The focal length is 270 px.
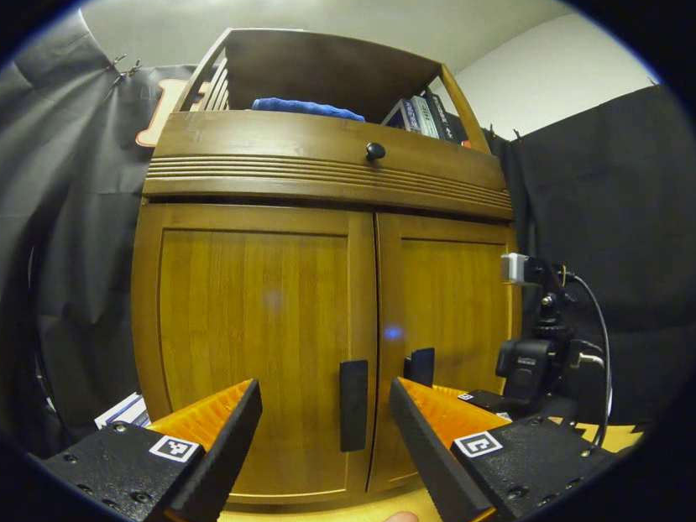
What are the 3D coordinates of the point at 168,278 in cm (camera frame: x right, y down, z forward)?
(-17.5, 2.0, 22.1)

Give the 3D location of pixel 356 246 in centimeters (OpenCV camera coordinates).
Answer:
(1.0, -1.8, 29.7)

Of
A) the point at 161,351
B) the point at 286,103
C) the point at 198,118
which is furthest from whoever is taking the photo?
the point at 286,103

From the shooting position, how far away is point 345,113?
35.4 centimetres

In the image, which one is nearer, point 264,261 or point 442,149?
point 264,261

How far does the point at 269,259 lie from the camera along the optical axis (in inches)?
10.32

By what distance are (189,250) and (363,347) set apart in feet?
0.714

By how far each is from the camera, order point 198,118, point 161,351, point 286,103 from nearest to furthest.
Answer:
point 161,351 → point 198,118 → point 286,103

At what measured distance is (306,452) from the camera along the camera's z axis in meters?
0.243

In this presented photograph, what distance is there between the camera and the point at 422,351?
10.91 inches

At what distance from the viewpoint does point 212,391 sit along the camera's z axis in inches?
8.67

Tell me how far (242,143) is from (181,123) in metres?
0.094

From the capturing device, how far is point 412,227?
326 mm

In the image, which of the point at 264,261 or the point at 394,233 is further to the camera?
the point at 394,233

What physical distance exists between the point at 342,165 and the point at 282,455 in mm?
406

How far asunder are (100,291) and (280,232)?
515 mm

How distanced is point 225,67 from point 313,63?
21.1 cm

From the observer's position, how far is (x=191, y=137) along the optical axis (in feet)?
0.812

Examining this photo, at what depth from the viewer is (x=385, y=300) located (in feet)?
0.979

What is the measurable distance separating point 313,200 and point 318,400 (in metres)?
0.254

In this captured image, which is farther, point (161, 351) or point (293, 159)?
point (293, 159)

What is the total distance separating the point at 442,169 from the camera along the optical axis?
35.8 centimetres

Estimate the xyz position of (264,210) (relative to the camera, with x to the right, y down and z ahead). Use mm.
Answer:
(-87, -61, 266)
